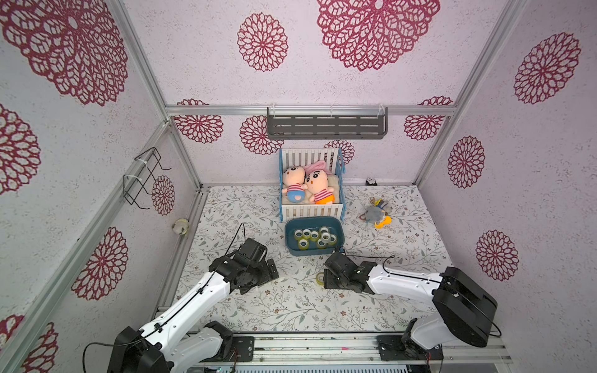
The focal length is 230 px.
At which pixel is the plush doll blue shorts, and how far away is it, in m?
(294, 179), 1.082 m
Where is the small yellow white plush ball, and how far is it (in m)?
(181, 225), 1.047 m
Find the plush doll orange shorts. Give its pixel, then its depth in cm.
(317, 183), 104.2 cm
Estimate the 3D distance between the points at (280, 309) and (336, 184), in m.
0.603
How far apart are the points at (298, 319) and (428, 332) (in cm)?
41.2
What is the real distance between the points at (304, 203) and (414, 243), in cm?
51.9
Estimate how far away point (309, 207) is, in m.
1.030
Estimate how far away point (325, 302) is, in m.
0.856
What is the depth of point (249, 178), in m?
1.256
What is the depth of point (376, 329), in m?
0.800
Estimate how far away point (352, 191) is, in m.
1.218
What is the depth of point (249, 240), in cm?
64.4
